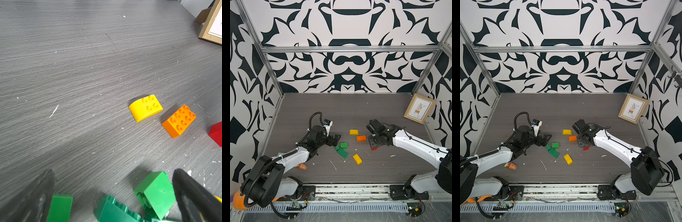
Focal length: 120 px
Quick check: fingertips to the green cube @ x=156, y=192, along the approach axis, how far? 28 mm
As the gripper's camera sees it, which way, up or down, to aim at the green cube @ x=156, y=192? Down
How should I move, left or right, to get my gripper in line with the green cube @ x=156, y=192? Right
